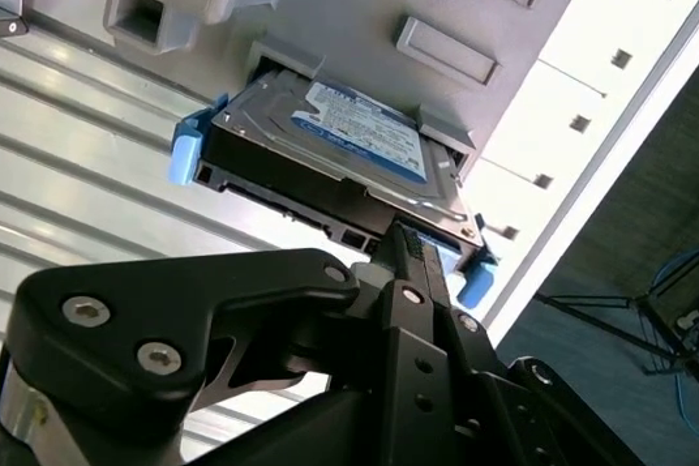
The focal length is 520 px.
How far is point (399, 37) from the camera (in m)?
0.278
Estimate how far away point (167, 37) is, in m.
0.250
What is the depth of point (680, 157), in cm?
111.9
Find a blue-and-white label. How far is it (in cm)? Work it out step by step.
Location: (350, 120)
Opposite edges: (307, 99), (421, 154)
Size in the image = √((421 - 307)² + (154 - 99)²) = 127 px
True size ≈ 5.6 cm
Distance = focal length · true size / size in the image = 520 · 5.6 / 127 = 22.9 cm
